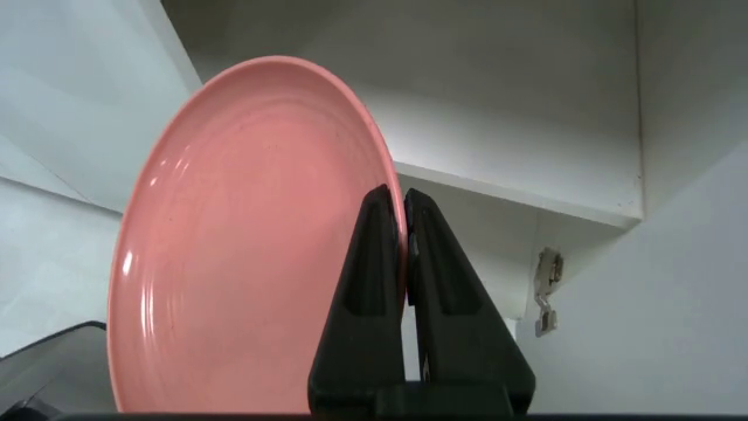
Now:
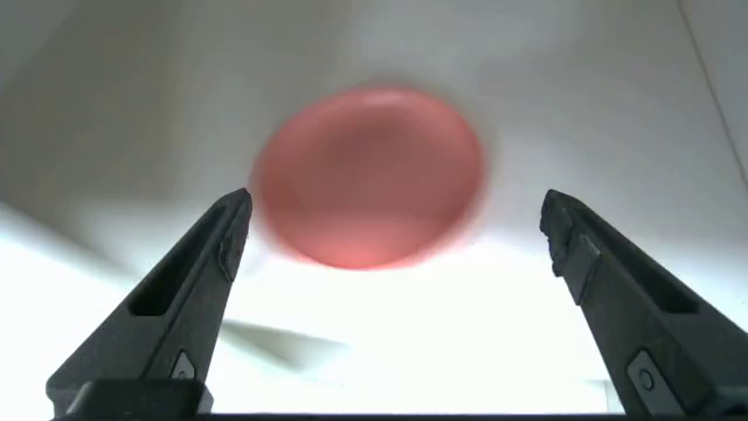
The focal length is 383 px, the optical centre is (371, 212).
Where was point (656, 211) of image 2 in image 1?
[573, 102]
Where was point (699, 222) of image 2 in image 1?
[597, 112]
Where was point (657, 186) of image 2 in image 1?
[577, 89]
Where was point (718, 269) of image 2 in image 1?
[600, 138]
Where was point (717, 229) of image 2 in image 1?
[606, 117]
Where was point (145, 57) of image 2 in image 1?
out of view
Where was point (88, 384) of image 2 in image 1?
on the gripper
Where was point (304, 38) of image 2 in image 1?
out of view
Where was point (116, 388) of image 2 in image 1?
on the gripper
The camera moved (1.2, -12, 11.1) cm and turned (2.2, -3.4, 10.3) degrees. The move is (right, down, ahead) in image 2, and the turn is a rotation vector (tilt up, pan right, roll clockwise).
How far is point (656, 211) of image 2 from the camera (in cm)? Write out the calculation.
In image 1: (573, 102)
Lens distortion: small
Without the rotation = (573, 102) rotated by (-2.2, 3.4, -10.3) degrees = (578, 78)
Disparity in y = 78 - 211 = -133 px
Pixels from centre = 78 - 212 = -134 px
Depth = (focal length * move down - pixels from centre * move ahead) / disparity = (383 * (-12) - (-134) * 11.1) / (-133) = (-4596 - (-1487.4)) / (-133) = -3108.6 / (-133) = 23.4 cm
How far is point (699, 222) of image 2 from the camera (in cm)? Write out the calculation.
In image 1: (597, 112)
Lens distortion: small
Without the rotation = (597, 112) rotated by (-2.2, 3.4, -10.3) degrees = (605, 83)
Disparity in y = 83 - 222 = -139 px
Pixels from centre = 83 - 212 = -129 px
Depth = (focal length * move down - pixels from centre * move ahead) / disparity = (383 * (-12) - (-129) * 11.1) / (-139) = (-4596 - (-1431.9)) / (-139) = -3164.1 / (-139) = 22.8 cm
